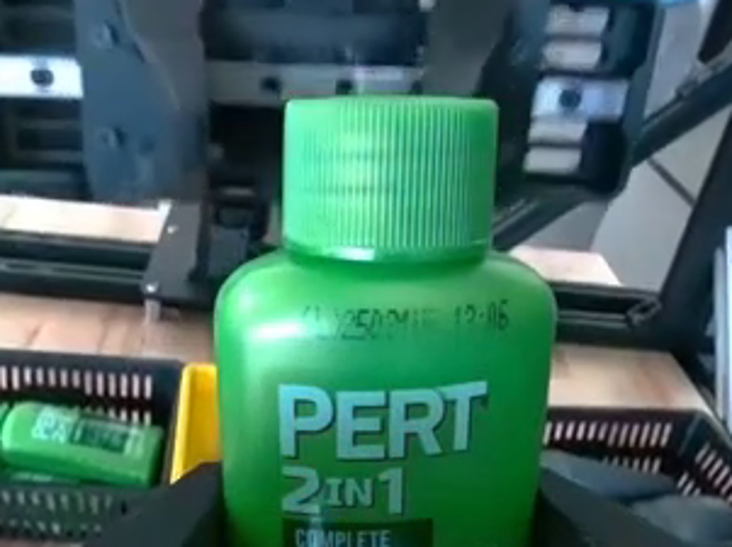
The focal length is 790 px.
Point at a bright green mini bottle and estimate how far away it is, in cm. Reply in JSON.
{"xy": [385, 324], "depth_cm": 8.2}
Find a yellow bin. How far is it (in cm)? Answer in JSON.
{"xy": [195, 412], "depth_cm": 44.7}
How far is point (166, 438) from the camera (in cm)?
43.0
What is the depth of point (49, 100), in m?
0.209
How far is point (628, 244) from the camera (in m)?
2.772
